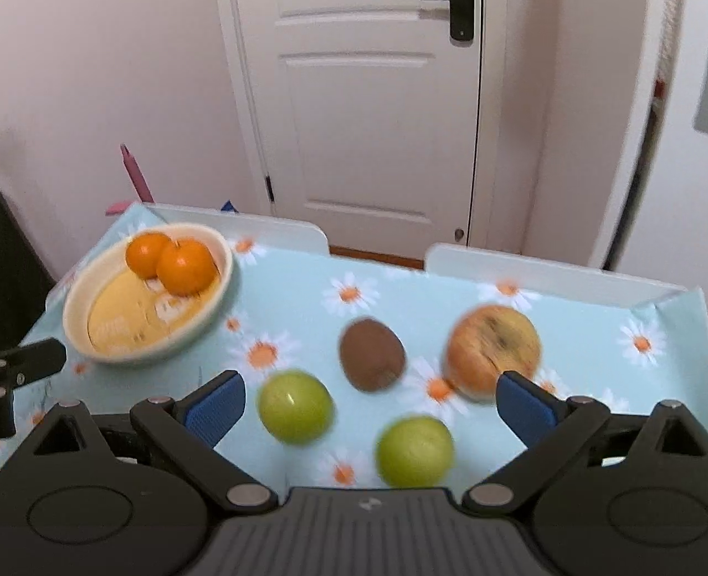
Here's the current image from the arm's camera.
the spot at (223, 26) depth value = 43.7 in.
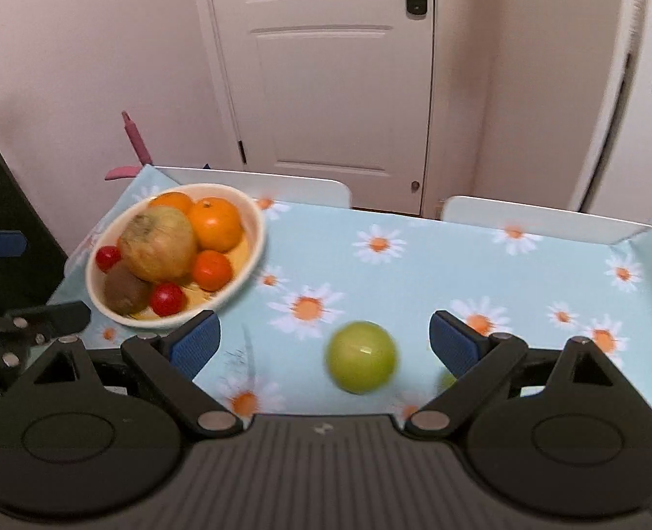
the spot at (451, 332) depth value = 4.6 in.
